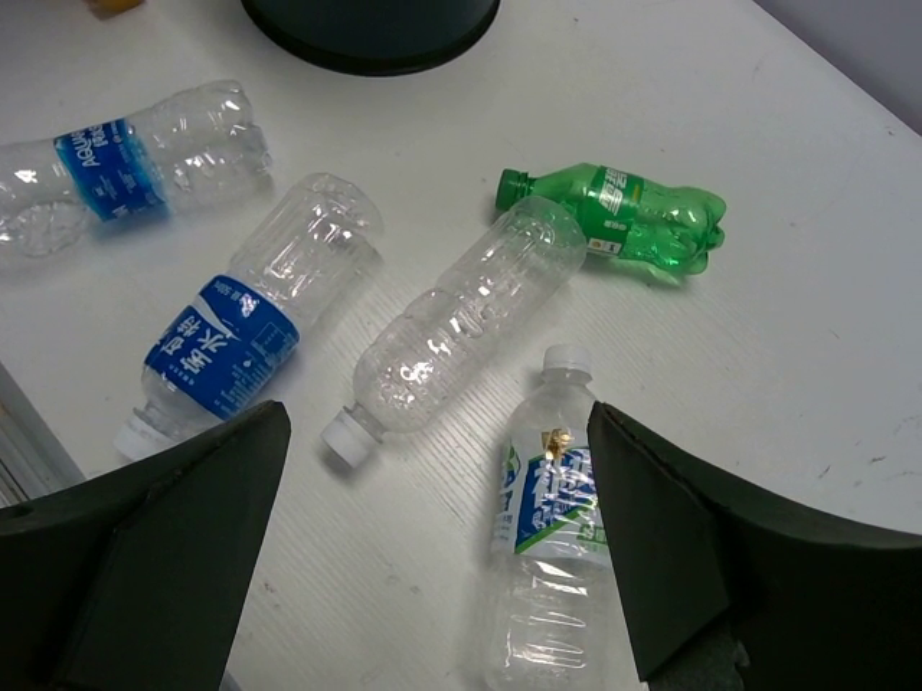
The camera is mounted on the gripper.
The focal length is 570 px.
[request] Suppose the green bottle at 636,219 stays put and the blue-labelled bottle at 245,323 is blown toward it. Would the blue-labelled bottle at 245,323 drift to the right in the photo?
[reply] yes
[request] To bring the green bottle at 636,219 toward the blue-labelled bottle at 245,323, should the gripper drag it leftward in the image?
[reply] yes
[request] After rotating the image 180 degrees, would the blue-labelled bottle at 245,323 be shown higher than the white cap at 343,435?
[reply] no
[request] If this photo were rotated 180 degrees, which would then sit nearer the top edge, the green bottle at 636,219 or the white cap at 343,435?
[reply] the white cap
